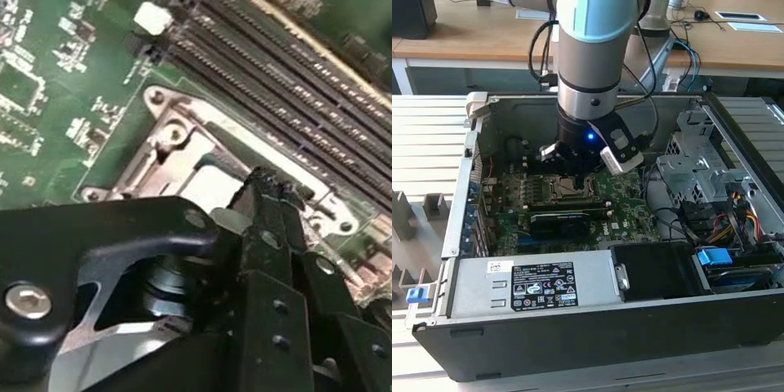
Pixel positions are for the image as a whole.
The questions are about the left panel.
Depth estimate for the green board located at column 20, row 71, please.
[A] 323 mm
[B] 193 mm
[B] 193 mm

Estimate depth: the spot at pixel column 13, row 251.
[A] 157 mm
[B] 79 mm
[B] 79 mm

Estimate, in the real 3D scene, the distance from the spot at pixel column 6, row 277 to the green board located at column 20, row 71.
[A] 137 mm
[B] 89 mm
[A] 137 mm

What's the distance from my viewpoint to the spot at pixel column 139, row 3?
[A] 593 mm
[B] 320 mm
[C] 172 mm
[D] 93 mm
[C] 172 mm

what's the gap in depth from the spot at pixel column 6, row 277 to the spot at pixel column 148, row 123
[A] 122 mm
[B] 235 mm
[A] 122 mm

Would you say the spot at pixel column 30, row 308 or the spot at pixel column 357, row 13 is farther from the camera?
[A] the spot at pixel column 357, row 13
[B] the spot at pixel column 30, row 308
[A] the spot at pixel column 357, row 13

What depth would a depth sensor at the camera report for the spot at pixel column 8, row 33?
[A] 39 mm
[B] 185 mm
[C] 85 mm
[B] 185 mm

